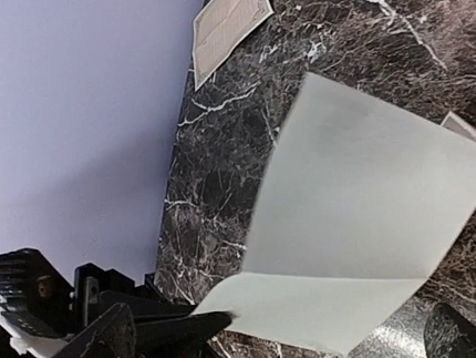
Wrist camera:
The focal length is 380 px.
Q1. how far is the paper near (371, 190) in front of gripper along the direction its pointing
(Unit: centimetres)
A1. 8.5

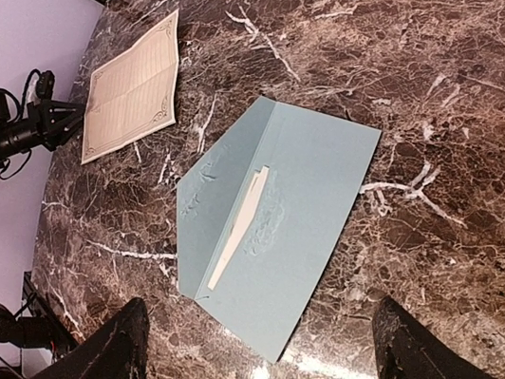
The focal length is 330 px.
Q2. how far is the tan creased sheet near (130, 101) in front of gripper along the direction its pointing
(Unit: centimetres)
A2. 39.9

